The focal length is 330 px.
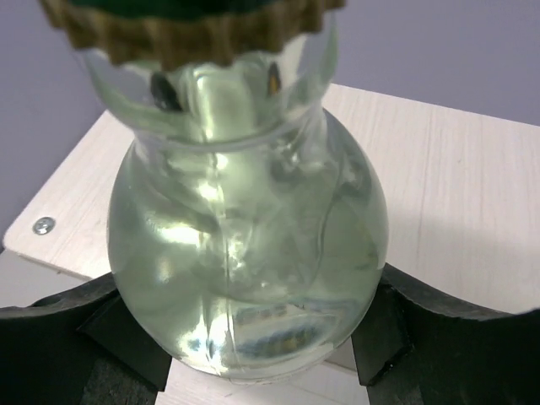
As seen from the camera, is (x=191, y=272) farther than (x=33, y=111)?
No

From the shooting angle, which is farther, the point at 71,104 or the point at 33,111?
the point at 71,104

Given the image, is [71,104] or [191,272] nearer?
[191,272]

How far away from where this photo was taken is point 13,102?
52.7 centimetres

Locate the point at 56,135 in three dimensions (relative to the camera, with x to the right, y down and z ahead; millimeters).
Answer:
(-415, -123, 617)

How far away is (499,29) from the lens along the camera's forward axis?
0.324 m

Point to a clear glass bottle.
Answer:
(245,254)

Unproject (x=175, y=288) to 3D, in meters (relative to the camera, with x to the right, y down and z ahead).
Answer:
(-0.025, 0.022, 0.082)

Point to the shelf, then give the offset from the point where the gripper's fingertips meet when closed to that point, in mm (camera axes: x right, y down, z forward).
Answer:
[439,186], offset (109, -28, 63)

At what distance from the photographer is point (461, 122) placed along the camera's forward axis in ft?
0.790

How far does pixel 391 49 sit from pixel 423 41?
0.034m

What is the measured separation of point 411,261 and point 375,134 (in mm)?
95

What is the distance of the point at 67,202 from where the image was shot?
0.204 m

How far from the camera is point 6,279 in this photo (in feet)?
1.754

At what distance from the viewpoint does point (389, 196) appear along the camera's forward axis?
0.681 ft

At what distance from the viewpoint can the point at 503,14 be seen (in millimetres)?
313

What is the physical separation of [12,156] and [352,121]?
0.588 m

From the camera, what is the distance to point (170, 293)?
0.083 metres

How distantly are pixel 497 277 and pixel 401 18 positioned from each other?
11.38 inches
